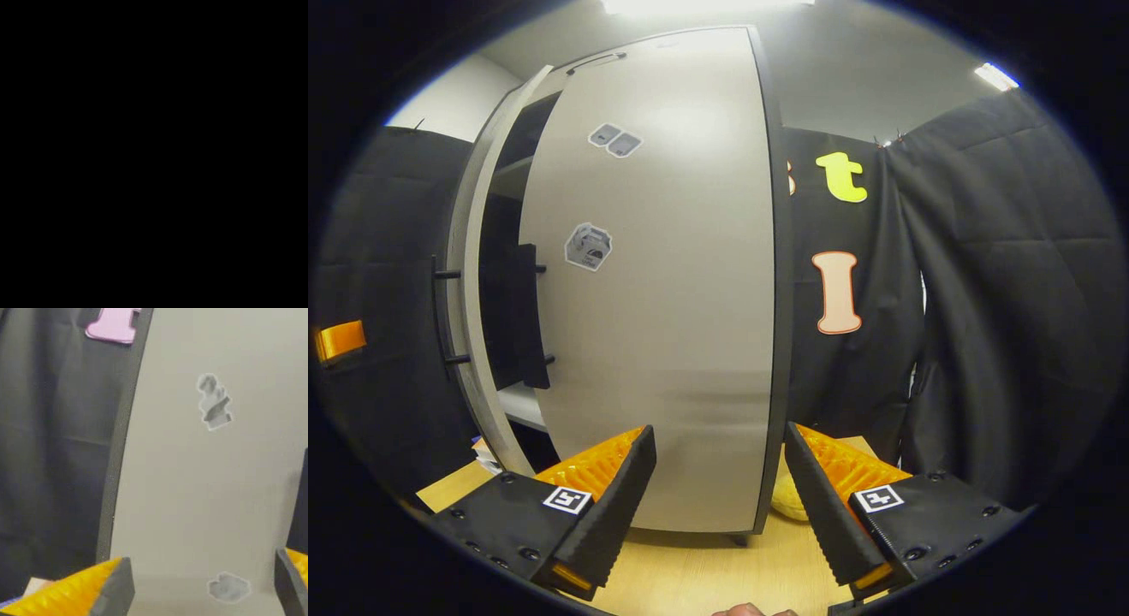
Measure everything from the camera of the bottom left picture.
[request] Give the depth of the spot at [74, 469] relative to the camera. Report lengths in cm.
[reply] 105.5 cm
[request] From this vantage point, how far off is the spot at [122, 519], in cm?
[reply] 41.2 cm
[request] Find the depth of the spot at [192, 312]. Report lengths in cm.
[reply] 34.9 cm
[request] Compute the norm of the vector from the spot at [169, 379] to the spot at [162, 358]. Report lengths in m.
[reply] 0.035 m
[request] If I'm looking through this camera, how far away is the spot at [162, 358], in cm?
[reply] 37.5 cm
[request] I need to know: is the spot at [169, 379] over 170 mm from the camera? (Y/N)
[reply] Y
